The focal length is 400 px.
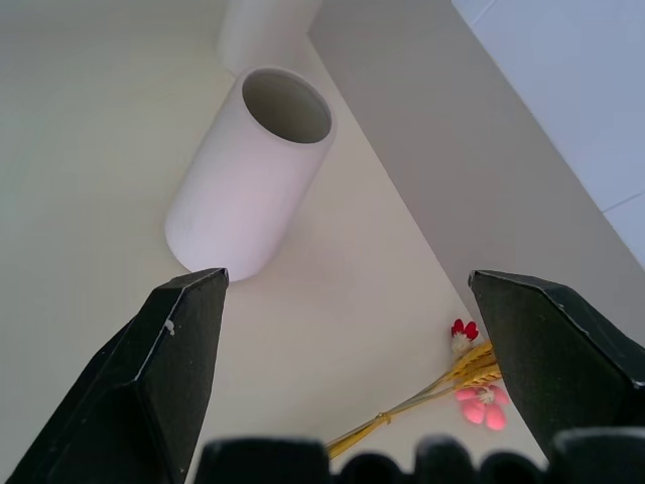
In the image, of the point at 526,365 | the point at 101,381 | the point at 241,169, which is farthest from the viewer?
the point at 241,169

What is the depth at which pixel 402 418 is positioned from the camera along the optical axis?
1.071 feet

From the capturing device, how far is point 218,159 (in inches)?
8.57

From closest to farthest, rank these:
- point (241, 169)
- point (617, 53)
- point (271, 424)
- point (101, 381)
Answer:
point (101, 381), point (241, 169), point (271, 424), point (617, 53)

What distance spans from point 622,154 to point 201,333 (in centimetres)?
67.0

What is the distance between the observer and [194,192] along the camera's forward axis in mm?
243

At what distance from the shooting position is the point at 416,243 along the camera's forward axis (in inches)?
17.24

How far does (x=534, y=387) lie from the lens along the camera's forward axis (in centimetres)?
7.8

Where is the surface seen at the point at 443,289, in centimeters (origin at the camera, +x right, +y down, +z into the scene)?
(13.5, 5.1, 42.4)

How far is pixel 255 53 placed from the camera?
0.37m

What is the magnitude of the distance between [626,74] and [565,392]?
647mm

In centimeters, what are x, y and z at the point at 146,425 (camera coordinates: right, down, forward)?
(-2.6, 2.8, 6.0)

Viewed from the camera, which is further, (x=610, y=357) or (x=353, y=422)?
(x=353, y=422)

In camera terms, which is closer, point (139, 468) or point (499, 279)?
point (139, 468)

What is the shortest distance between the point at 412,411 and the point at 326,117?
0.828ft

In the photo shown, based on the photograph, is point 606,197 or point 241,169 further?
point 606,197

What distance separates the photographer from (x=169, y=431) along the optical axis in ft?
0.21

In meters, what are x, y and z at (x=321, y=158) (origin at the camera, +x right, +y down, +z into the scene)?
(0.002, -0.045, 0.216)

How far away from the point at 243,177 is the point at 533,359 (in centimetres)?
16.7

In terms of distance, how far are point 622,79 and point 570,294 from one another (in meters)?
0.64

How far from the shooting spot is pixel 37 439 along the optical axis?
52 mm

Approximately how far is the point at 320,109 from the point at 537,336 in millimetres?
177

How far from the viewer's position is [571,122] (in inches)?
23.32
